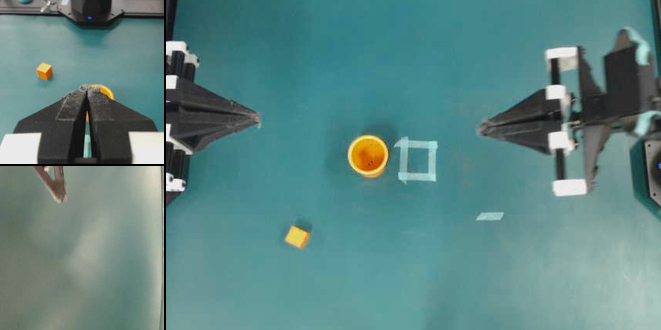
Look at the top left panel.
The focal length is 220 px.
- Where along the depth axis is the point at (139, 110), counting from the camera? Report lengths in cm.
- Around 45.6 cm.
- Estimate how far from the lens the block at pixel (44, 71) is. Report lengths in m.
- Around 0.491 m.
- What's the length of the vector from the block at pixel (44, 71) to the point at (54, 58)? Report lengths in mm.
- Around 72 mm.
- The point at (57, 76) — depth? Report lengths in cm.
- Around 51.5 cm.
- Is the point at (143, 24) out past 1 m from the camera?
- No.
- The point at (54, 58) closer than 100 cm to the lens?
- Yes.
